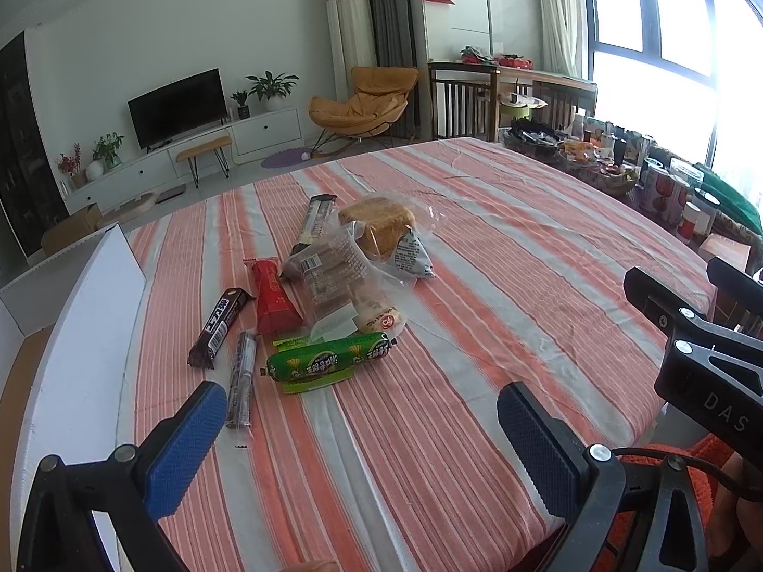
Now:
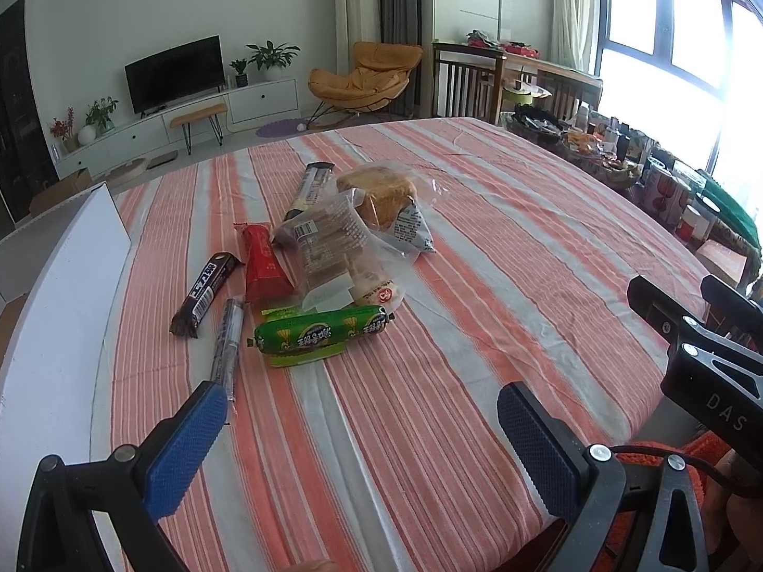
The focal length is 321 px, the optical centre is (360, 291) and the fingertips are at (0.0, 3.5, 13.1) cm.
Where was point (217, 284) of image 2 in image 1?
[230, 318]
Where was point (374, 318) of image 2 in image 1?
[377, 344]
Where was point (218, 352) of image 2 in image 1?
[233, 382]
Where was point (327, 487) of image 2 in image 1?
[338, 502]
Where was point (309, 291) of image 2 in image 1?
[316, 321]
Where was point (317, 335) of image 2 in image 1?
[324, 363]
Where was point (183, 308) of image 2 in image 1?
[199, 341]
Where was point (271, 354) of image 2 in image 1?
[283, 382]
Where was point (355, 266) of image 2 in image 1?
[358, 296]
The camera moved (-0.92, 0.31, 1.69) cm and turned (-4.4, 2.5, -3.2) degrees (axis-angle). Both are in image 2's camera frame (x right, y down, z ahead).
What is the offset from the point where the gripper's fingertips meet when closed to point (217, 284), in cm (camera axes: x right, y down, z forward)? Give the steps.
Match in image 1: (230, 318)
Lens distortion: small
Without the rotation = (230, 318) rotated by (4.4, -2.5, 3.2) degrees = (213, 286)
Disparity in x = 213 − 217 = -4 px, too small to triangulate
Estimated depth ≈ 28.4 cm
Right of the camera ≈ -13.5 cm
Down from the camera ≈ -0.7 cm
Offset = (right, down, depth) − fingertips = (-13.5, -0.7, 28.4) − (0.0, 3.5, 13.1) = (-13.5, -4.2, 15.3) cm
Is that point where the fingertips would close? no
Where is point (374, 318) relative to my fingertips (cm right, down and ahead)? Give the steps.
Match in image 1: (377, 344)
Lens distortion: small
Without the rotation = (377, 344) rotated by (4.4, -2.5, 3.2) degrees = (361, 319)
Disparity in x = 361 − 374 = -13 px
Pixels from centre = 361 − 360 = 1 px
Depth = (focal length × move right − pixels from centre × move ahead) / disparity = (321 × (-0.92) − 1 × 1.69) / (-13) = (-295.32 − 1.69) / (-13) = -297.01 / (-13) = 22.8 cm
Right of the camera = (x − centre x) × depth / focal length = (374 − 360) × 22.8 / 321 = 1.0 cm
Down from the camera = (y − centre y) × depth / focal length = (318 − 291) × 22.8 / 321 = 1.9 cm
Offset = (right, down, depth) − fingertips = (1.0, 1.9, 22.8) − (0.0, 3.5, 13.1) = (1.0, -1.6, 9.7) cm
Is that point where the fingertips would close? no
